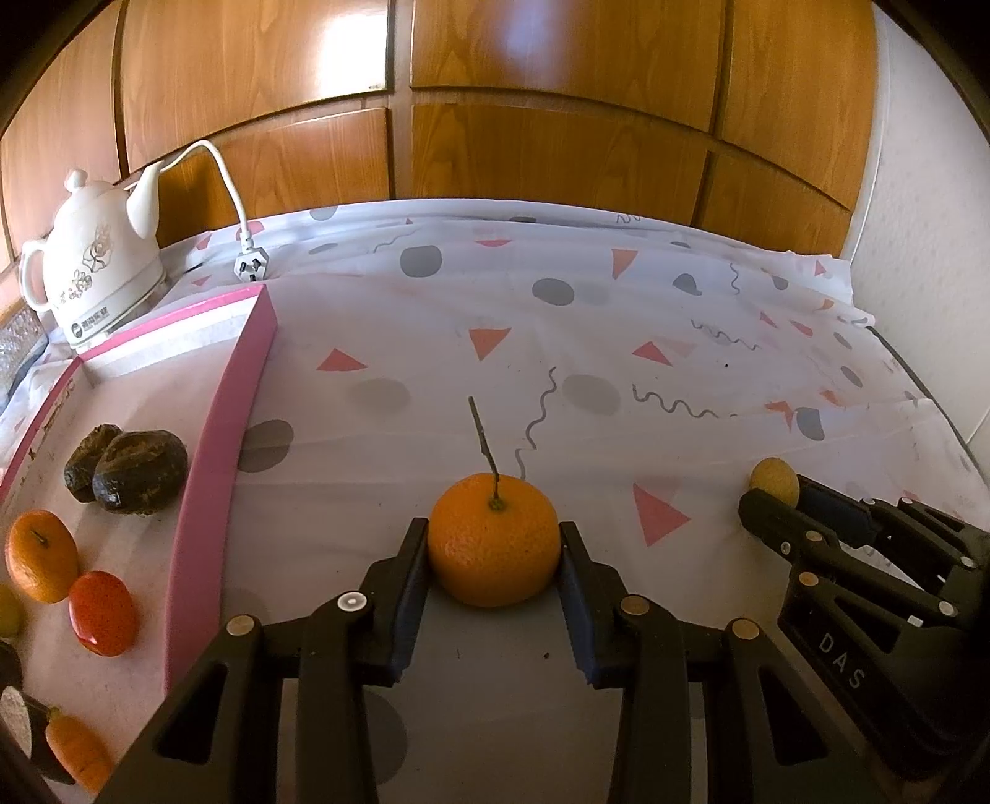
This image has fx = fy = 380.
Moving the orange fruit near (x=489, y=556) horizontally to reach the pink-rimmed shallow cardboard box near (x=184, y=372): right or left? left
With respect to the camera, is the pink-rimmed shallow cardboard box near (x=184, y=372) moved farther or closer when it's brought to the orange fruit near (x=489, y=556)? closer
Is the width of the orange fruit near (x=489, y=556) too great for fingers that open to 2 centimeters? yes
